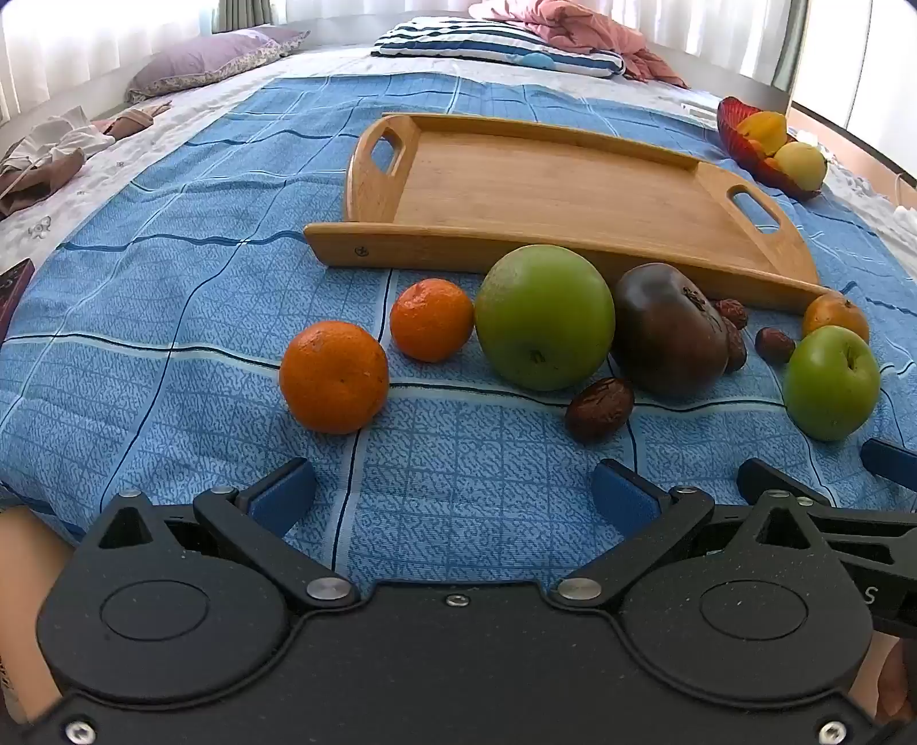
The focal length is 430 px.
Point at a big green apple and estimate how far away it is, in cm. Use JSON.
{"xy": [545, 317], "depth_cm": 15.6}
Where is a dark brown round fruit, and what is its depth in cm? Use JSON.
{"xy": [667, 329], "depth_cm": 16.2}
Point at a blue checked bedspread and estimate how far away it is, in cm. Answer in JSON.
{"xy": [171, 321], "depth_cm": 19.2}
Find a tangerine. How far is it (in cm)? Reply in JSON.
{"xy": [334, 375], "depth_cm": 14.5}
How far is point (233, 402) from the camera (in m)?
0.164
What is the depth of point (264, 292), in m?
0.215
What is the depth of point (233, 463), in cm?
14.8
